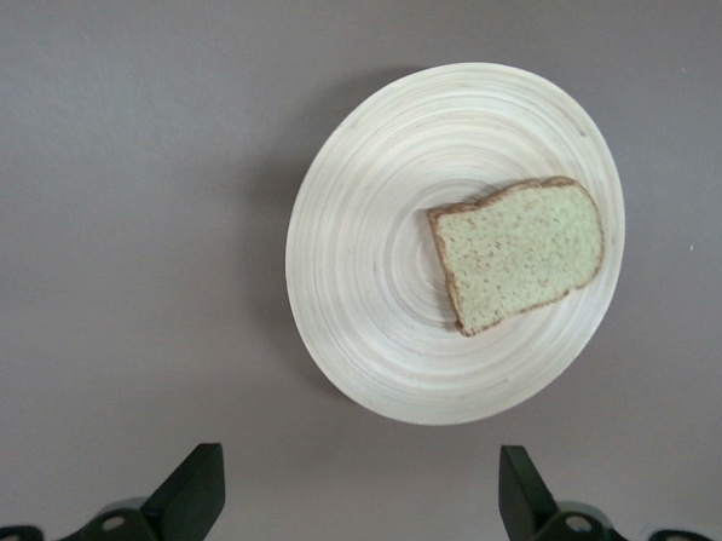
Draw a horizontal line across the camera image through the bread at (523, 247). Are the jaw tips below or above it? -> below
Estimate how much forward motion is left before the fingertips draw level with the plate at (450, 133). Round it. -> 23 cm
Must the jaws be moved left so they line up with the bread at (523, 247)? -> no
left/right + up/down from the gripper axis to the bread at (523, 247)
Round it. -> 12 cm to the right, 8 cm up
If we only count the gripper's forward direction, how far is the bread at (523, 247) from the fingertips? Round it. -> 25 cm
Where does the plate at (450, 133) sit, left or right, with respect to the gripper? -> right
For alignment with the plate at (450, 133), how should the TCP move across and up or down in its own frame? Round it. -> 6 cm to the right, 17 cm up
